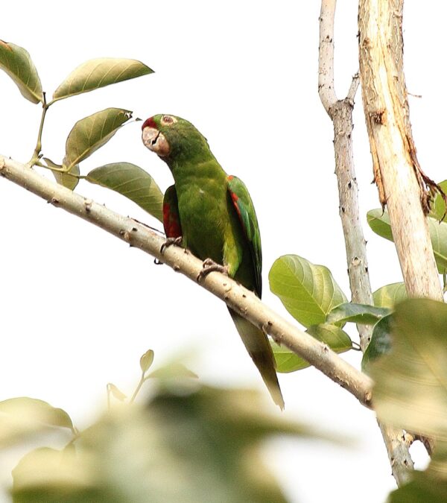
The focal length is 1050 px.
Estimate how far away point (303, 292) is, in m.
0.843
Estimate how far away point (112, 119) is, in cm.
78.0
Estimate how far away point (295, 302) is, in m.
0.847
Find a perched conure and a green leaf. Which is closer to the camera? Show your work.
Perched conure: pixel (211, 222), depth ≈ 106.9 cm
Green leaf: pixel (100, 75), depth ≈ 76.9 cm
Compare the depths: 76.9 < 106.9
Closer to the camera: green leaf
